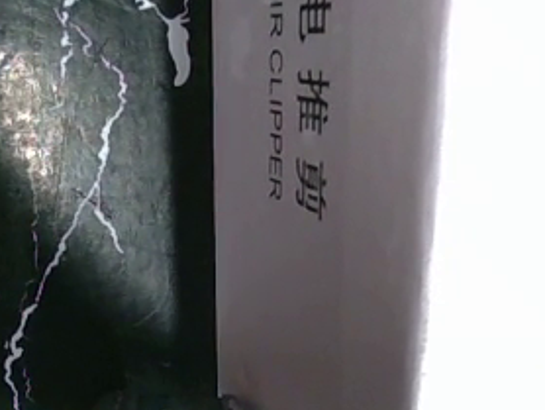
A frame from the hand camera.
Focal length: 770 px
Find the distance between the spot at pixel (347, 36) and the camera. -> 10.6 cm
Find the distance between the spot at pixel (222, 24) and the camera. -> 13.6 cm
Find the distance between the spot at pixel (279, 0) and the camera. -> 12.0 cm
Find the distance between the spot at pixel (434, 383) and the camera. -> 10.2 cm
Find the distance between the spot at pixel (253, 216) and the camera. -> 13.3 cm
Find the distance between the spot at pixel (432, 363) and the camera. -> 10.1 cm
